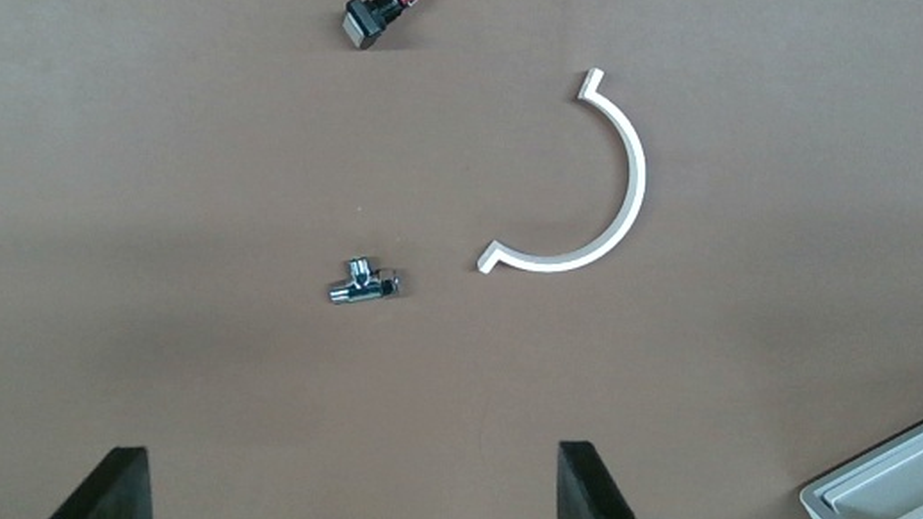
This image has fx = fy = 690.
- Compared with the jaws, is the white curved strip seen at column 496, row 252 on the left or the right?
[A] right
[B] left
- A
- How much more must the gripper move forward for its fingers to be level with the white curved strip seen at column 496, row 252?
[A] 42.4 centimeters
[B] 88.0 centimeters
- A
